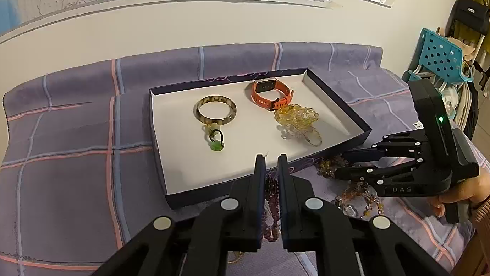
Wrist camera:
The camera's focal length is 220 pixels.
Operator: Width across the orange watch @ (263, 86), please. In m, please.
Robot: roughly 0.07 meters
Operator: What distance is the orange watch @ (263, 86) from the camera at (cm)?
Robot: roughly 38 centimeters
